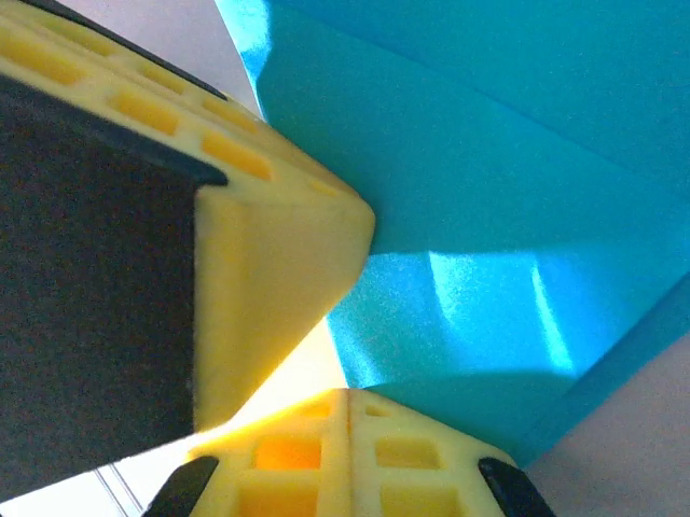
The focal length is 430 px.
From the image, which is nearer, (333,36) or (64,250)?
(64,250)

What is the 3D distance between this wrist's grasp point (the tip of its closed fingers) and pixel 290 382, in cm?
2.0

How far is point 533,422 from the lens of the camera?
0.067 metres

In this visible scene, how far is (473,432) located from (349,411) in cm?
2.2

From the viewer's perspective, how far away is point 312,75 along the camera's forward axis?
73 mm

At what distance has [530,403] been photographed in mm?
66

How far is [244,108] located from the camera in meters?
0.081

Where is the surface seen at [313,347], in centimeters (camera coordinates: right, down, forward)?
(-0.7, 2.1, 9.9)

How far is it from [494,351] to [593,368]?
0.045ft

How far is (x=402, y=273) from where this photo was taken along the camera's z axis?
2.90 inches

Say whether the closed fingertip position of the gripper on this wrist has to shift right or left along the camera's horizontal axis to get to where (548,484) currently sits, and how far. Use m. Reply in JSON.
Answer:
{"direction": "right", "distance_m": 0.034}

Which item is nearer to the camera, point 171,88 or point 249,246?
point 249,246

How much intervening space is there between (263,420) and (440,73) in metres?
0.064

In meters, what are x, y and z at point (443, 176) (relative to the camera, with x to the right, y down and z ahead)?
(0.015, -0.013, 0.065)

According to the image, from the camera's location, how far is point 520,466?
2.86 inches

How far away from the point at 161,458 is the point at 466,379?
0.512 ft

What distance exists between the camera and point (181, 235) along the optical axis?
0.137 ft

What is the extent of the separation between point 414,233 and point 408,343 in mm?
21

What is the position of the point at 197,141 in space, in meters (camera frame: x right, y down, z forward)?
(-0.018, -0.014, 0.051)

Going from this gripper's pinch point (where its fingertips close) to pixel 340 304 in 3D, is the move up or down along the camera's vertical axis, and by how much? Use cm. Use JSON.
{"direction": "up", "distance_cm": 2.4}

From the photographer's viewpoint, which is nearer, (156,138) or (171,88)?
(156,138)

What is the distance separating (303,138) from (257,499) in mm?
60

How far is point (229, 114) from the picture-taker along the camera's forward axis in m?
0.072

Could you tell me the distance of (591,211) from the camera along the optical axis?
0.174ft

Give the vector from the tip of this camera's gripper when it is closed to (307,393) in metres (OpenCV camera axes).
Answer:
(-0.010, 0.000, 0.012)
